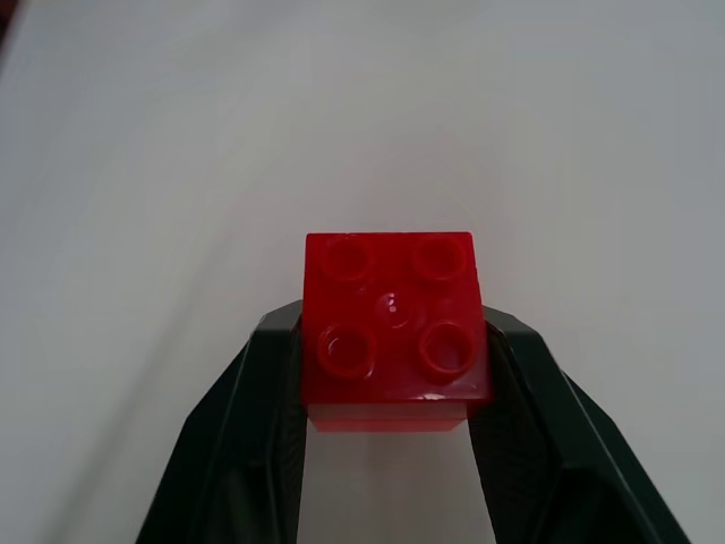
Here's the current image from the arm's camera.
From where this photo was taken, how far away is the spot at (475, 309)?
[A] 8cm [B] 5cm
A
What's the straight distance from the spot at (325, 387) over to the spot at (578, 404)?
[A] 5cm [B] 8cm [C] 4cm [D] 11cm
C
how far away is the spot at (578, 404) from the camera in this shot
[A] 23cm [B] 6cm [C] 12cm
B
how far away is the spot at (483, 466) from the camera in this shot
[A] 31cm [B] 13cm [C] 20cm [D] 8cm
D
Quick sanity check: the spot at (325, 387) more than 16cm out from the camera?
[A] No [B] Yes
A
